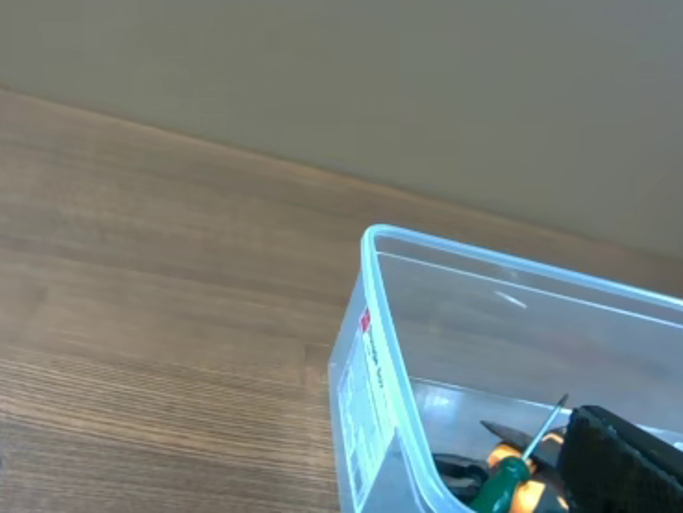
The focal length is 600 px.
Lining up the fingers on the green-handled screwdriver means moving them 4.0 inches right and 7.0 inches down.
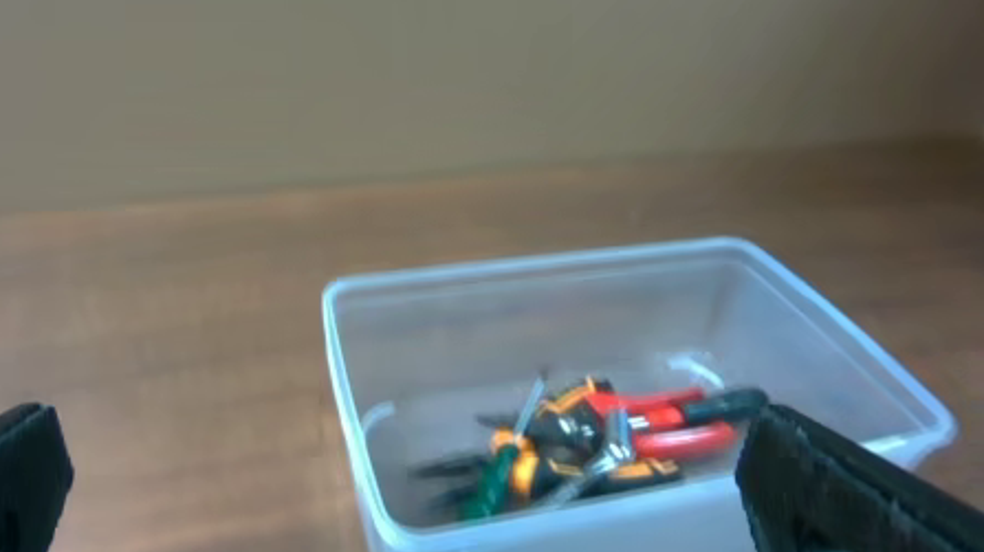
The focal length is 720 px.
Lining up the fingers on the green-handled screwdriver means moving them 2.0 inches right and 10.4 inches down.
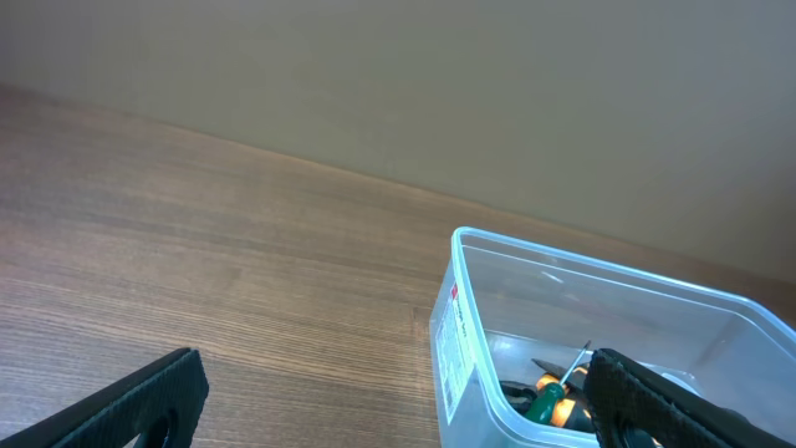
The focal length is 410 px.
Lining up the fingers on the green-handled screwdriver means moving them 4.5 inches right and 6.9 inches down.
